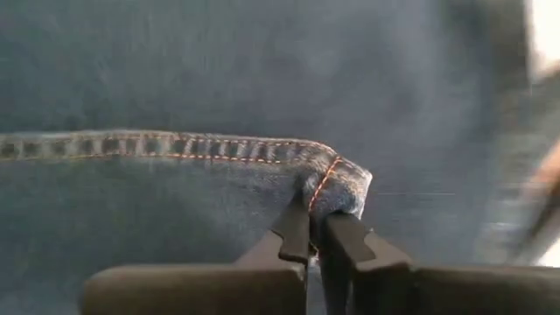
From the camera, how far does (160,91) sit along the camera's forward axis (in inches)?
4.98

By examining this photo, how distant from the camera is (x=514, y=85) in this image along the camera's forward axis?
163mm

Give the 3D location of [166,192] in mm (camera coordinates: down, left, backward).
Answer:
(15, 52, -129)

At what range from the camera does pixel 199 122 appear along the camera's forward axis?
131 mm

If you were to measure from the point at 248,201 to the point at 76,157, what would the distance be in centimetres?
7.9

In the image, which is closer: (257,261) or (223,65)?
(257,261)

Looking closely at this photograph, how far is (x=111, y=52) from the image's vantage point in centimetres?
12.0

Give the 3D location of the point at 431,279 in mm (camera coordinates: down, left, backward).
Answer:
(16, -20, -38)

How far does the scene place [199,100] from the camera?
12.9 centimetres

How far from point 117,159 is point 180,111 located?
0.035 metres

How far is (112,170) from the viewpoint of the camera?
126 millimetres

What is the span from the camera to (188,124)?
13.1cm

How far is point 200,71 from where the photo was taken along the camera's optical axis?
0.127m

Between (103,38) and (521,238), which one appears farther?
(521,238)

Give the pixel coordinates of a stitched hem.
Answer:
(337, 185)

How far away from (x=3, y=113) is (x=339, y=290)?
0.485 ft

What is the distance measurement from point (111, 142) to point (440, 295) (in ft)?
0.439

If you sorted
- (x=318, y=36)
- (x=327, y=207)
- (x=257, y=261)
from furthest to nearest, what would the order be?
1. (x=318, y=36)
2. (x=327, y=207)
3. (x=257, y=261)
